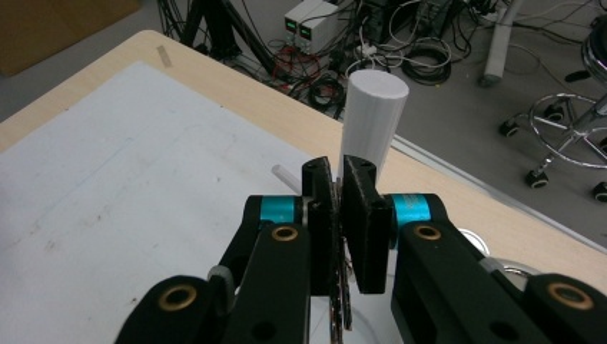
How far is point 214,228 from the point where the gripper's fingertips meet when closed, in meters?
0.272

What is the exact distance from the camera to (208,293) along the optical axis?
55 millimetres

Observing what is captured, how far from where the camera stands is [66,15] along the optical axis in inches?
59.07

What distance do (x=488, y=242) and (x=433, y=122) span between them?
3.410 feet

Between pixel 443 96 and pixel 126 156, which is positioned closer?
pixel 126 156

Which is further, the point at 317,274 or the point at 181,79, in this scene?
the point at 181,79

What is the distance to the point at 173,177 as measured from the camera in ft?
1.291

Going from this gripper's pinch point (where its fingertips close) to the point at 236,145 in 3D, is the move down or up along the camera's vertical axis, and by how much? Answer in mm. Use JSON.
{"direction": "up", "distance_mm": 41}

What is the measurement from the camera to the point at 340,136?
430 mm

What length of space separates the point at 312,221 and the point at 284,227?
0.012 metres

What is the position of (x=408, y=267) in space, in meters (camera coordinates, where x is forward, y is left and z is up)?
(0.066, -0.022, -0.020)

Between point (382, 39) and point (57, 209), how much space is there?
5.015ft

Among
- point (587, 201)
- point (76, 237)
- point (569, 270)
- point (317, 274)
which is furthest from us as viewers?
point (587, 201)

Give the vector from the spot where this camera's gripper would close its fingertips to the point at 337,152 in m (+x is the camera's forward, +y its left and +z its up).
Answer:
(0.300, -0.036, 0.032)

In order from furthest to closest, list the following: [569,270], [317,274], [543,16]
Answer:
[543,16] > [569,270] > [317,274]

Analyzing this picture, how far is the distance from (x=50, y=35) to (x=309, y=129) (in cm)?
173.1

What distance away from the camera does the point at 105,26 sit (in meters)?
1.655

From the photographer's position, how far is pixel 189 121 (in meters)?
0.441

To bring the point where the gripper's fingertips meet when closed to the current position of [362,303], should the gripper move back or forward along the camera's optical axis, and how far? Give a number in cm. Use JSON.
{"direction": "forward", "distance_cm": 18.1}

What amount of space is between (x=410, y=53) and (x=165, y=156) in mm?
1397

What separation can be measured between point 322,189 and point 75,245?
1.239 ft

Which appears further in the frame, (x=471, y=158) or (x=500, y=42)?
(x=500, y=42)

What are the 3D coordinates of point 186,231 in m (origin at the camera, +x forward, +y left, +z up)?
(0.353, 0.132, -0.068)

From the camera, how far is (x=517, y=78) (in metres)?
1.393

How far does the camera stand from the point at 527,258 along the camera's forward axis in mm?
329

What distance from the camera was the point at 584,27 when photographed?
1.535 meters

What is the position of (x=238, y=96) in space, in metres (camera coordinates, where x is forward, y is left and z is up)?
(0.481, 0.100, 0.116)
